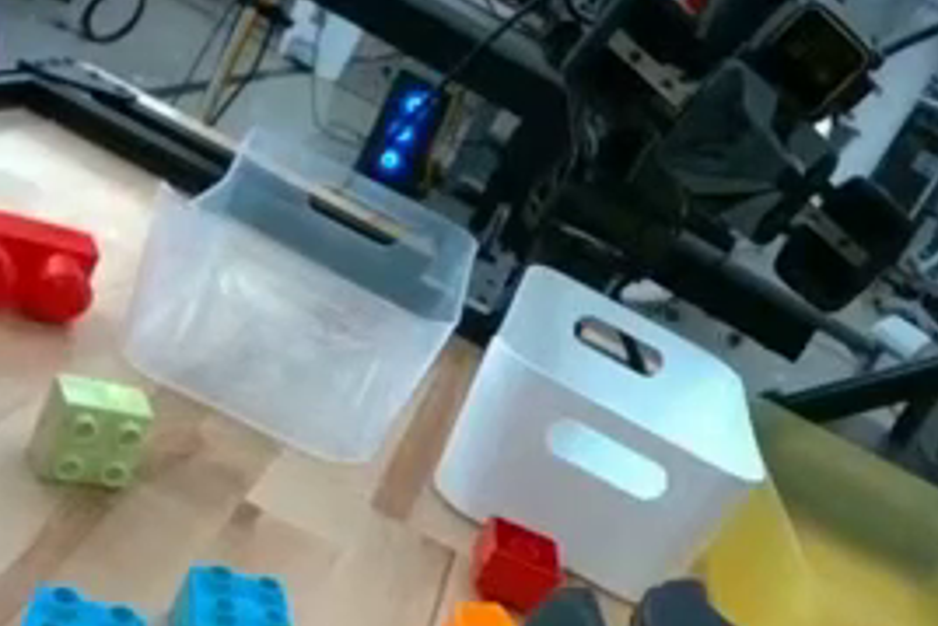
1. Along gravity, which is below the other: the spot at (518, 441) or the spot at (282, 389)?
spot at (282, 389)
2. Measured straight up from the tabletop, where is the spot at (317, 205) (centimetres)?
4.6
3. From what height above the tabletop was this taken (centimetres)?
22.5
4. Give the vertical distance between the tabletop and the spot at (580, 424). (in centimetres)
6.3
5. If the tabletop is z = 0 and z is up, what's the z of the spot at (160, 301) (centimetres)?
3.2
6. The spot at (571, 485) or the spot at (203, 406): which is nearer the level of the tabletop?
spot at (203, 406)
